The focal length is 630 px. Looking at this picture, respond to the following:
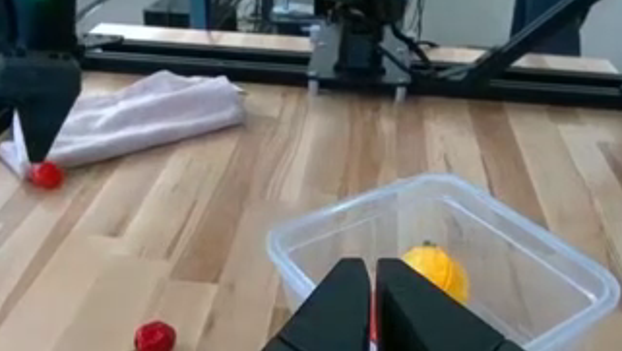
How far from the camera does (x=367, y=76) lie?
0.772m

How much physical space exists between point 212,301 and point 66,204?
185mm

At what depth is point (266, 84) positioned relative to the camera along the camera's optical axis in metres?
0.795

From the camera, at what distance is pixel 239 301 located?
18.01 inches

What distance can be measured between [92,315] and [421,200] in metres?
0.253

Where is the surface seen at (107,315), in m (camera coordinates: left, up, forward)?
(0.142, -0.098, 0.440)

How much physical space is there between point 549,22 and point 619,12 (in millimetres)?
3336

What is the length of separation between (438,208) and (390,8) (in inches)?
13.22

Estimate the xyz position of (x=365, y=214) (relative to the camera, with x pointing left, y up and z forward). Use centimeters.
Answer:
(-4.0, -2.8, 45.6)

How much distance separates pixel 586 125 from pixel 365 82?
0.264 metres

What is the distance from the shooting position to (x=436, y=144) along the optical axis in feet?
2.197

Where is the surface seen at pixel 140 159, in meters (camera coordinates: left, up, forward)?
(0.168, 0.015, 0.622)

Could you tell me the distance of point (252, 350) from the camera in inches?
16.41

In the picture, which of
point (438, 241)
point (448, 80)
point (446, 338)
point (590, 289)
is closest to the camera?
point (446, 338)

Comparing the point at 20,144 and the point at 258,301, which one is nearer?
the point at 258,301

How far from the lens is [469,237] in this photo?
0.471 m

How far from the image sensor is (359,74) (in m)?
0.775

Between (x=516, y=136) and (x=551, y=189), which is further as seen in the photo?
(x=516, y=136)

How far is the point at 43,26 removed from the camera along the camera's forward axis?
452 millimetres

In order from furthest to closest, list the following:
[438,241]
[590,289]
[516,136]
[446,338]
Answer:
[516,136] → [438,241] → [590,289] → [446,338]

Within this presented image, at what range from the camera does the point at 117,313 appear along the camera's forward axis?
442 millimetres

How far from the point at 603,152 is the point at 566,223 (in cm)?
16.1

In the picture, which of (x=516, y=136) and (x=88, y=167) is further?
(x=516, y=136)
